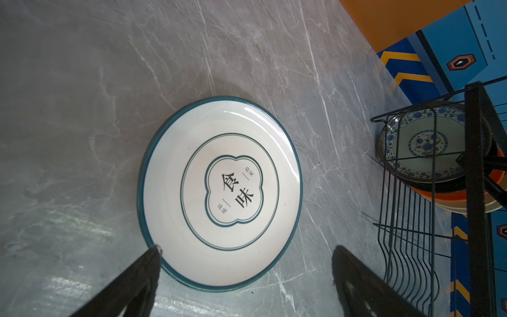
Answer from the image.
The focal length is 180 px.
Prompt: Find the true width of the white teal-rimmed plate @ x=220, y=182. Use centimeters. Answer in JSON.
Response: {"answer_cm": 17.9}

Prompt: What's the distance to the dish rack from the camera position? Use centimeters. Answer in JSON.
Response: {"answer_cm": 41.5}

